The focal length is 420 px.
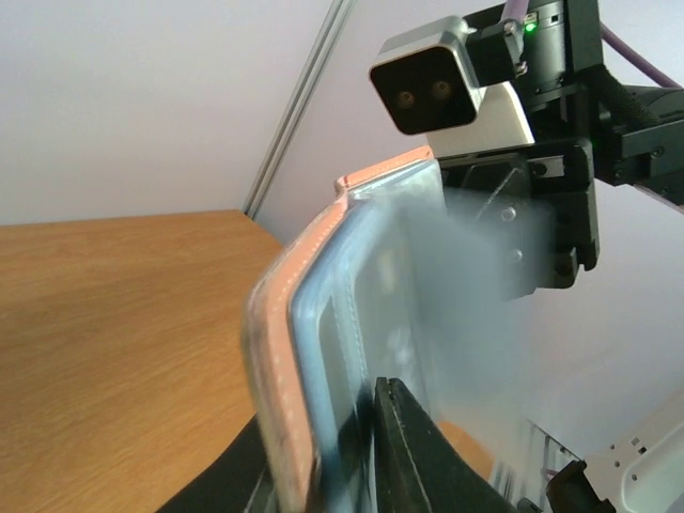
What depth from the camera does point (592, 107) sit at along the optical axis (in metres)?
0.248

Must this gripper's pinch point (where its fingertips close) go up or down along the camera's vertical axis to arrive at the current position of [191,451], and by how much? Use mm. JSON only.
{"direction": "down", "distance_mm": 167}

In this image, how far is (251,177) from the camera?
3.095ft

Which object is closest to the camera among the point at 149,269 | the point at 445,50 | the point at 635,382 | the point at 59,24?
the point at 445,50

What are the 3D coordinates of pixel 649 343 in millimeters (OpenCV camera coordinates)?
(503, 146, 670)

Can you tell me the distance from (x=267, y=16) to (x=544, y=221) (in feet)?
2.242

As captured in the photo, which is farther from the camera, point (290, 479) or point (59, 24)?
point (59, 24)

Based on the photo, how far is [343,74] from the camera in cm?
84.6

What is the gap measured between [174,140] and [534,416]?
2.667 ft

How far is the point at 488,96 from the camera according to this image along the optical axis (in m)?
0.197

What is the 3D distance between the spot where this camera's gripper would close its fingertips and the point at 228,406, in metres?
0.438

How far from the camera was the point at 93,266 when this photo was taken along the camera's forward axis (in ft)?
1.898

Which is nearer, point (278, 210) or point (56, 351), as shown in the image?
point (56, 351)

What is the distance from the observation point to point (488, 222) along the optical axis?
0.185m

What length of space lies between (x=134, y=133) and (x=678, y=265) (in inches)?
33.98

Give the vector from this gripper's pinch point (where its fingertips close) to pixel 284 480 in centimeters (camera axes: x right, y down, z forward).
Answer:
(-0.9, 0.1, -3.2)

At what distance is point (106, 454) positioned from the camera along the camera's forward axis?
37.9 cm

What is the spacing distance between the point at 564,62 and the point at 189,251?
2.069 ft

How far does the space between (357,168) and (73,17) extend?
1.714ft

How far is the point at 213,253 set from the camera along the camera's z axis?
754 mm

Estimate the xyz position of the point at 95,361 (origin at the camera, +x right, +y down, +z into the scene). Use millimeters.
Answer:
(-266, 119, 454)

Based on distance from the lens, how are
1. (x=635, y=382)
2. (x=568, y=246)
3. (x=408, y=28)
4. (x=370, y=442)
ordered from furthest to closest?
1. (x=408, y=28)
2. (x=635, y=382)
3. (x=568, y=246)
4. (x=370, y=442)

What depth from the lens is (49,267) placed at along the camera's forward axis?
1.765 feet

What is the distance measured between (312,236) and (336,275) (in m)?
0.012

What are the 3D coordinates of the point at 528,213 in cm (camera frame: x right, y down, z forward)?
(8.7, -1.8, 19.1)

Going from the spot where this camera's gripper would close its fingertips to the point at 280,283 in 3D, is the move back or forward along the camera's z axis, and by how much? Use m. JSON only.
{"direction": "back", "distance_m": 0.022}

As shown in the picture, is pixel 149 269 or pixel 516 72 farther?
pixel 149 269
